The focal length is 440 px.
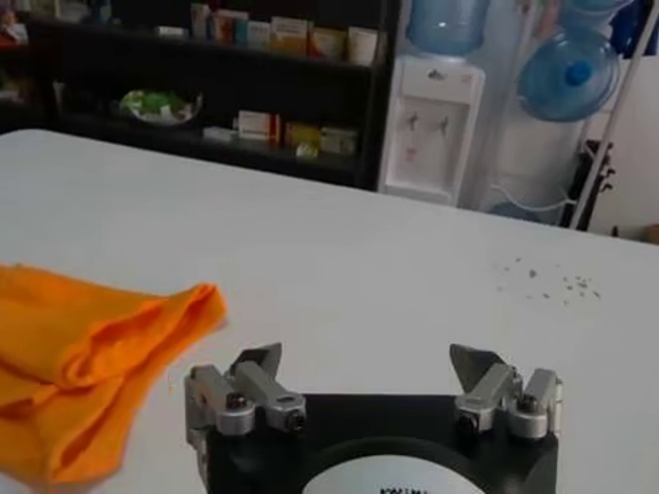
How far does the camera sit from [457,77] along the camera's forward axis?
1405 millimetres

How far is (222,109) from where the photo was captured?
2.059m

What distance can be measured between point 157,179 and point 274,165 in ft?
4.606

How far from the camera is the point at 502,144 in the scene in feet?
5.933

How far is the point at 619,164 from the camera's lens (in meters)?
1.755

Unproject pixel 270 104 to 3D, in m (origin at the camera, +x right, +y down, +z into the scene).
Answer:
(-0.264, -0.641, 1.986)

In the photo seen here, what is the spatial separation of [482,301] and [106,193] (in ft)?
1.651

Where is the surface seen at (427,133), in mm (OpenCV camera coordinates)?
(346, -399, 1537)

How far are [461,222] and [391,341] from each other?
286 mm

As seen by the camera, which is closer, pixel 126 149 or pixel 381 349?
pixel 381 349

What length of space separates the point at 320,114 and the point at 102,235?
5.117ft

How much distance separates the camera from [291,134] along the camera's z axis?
6.339ft

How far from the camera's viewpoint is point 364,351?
1.240ft

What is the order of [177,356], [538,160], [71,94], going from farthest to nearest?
[71,94] > [538,160] > [177,356]

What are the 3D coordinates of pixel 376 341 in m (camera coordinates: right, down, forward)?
(0.042, 0.084, 0.389)

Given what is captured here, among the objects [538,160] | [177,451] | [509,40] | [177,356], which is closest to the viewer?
[177,451]

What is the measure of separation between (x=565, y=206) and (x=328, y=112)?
1.058 metres

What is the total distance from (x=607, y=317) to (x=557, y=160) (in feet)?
5.131

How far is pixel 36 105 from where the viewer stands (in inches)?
82.95

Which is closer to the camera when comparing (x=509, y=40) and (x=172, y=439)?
(x=172, y=439)

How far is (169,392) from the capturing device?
1.071 ft

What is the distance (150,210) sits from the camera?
1.879 feet

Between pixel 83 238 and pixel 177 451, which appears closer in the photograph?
pixel 177 451
